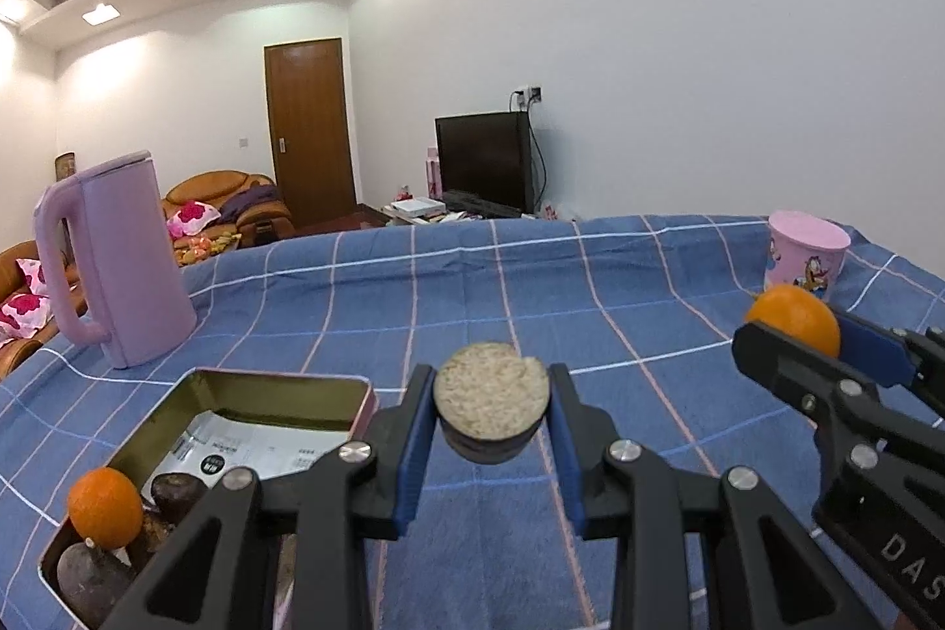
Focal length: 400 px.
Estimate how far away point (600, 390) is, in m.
0.260
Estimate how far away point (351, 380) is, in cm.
20.7
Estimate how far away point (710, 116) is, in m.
0.985
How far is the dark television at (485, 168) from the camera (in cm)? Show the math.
Actual span: about 41.8 cm
Edges: (482, 113), (487, 200)
Span in pixels = sqrt((487 - 482)^2 + (200 - 113)^2) = 87 px
Distance = focal length * actual span / span in pixels = 400 * 41.8 / 87 = 192.2 cm
